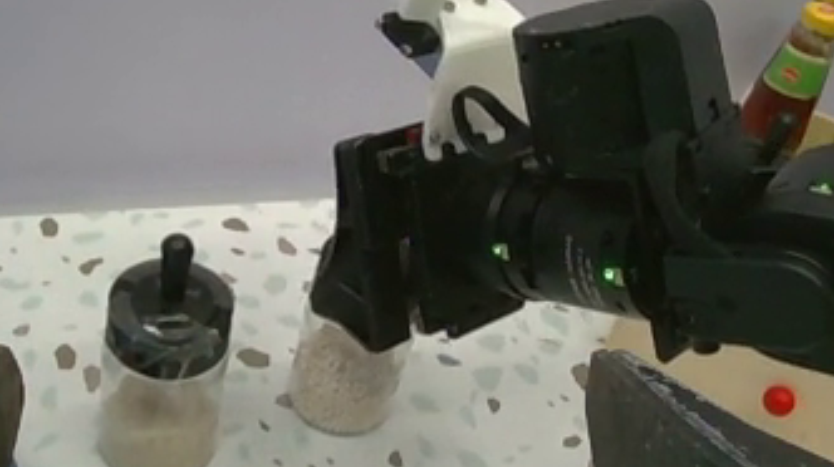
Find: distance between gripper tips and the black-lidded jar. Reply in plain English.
The separation between the fingertips and the black-lidded jar measures 33.2 cm.

